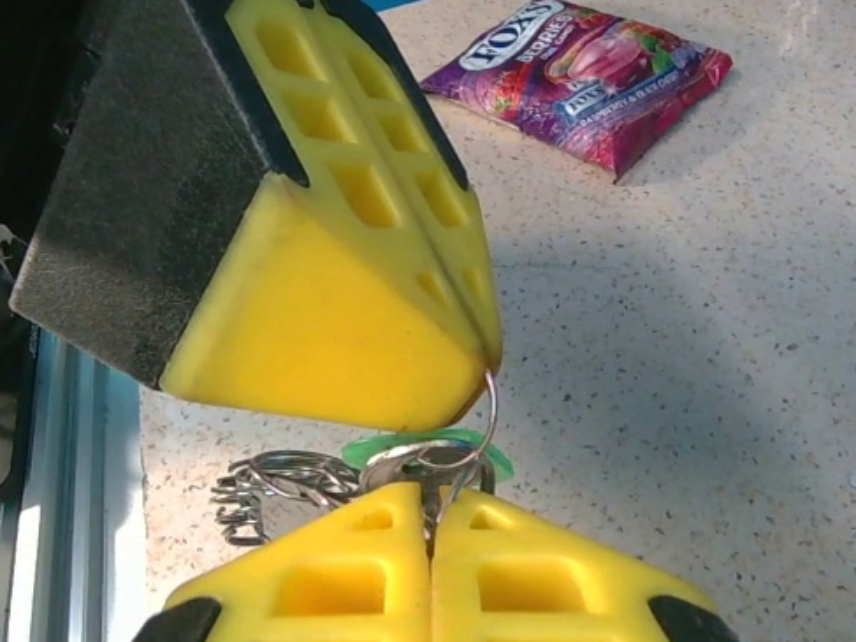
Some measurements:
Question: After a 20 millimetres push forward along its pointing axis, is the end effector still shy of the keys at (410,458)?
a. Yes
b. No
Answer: b.

